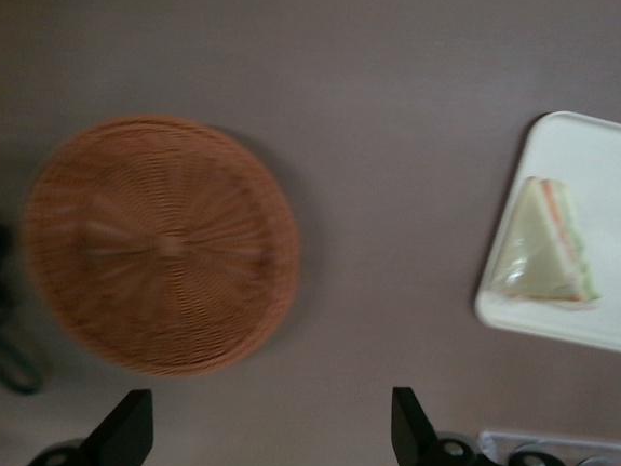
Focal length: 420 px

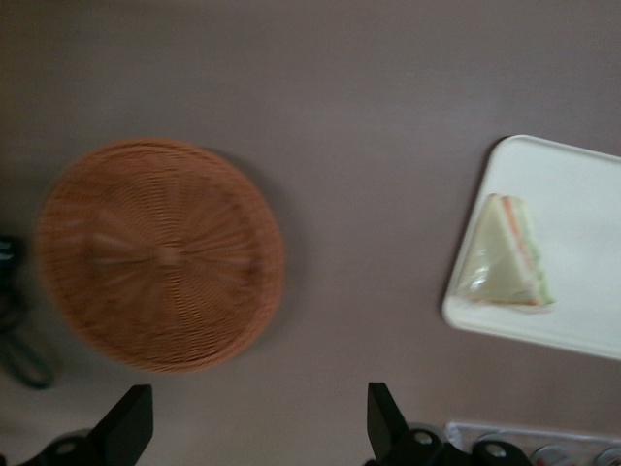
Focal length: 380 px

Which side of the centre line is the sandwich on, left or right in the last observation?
right
